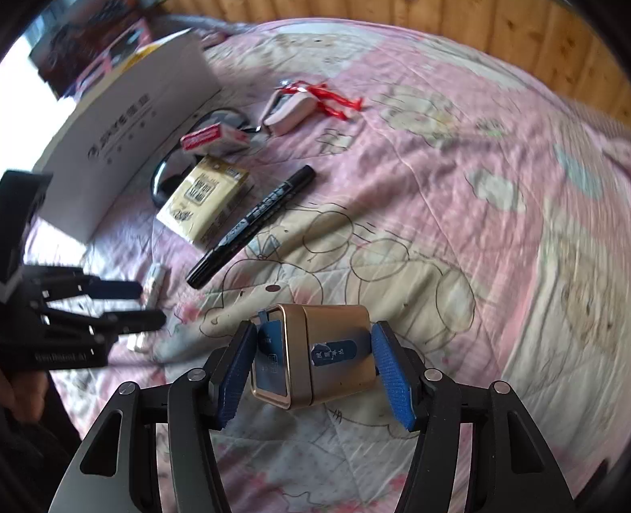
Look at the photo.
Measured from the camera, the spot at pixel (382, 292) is 160 mm away.
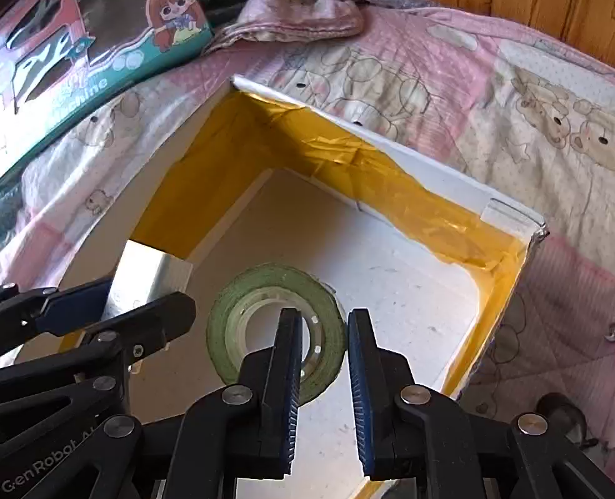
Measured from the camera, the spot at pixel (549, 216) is 290 mm away.
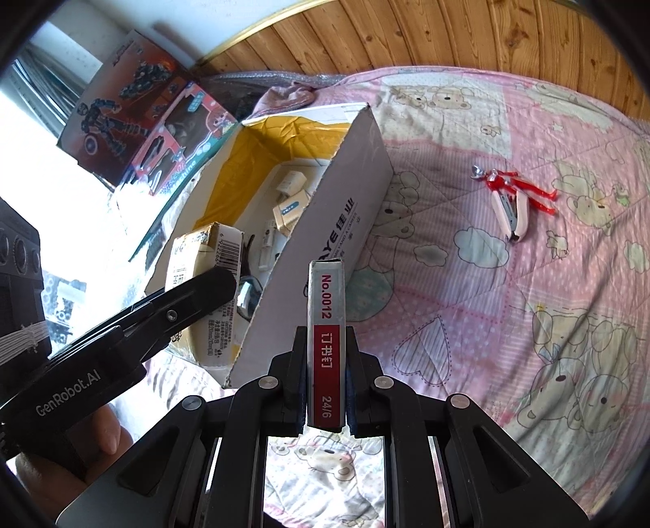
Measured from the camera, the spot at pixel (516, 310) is 201 mm away.
